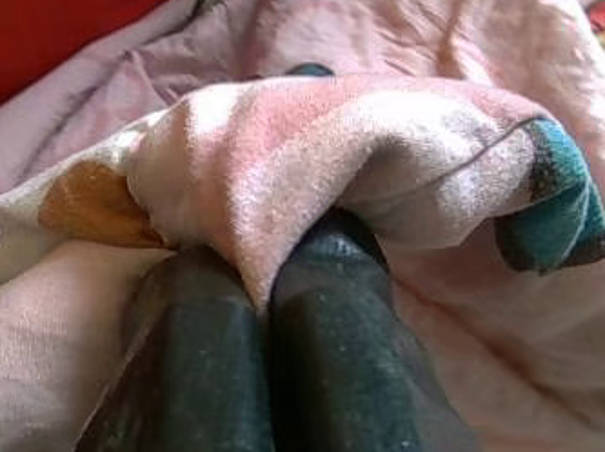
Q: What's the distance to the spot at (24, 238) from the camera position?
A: 11.0 cm
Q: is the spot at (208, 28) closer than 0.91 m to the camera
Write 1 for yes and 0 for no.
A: 1
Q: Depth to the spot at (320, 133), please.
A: 8.0 cm
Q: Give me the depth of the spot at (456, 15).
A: 58.4 cm
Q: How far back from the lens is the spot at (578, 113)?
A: 49.2 cm
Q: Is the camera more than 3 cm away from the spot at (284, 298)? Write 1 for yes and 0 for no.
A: 1
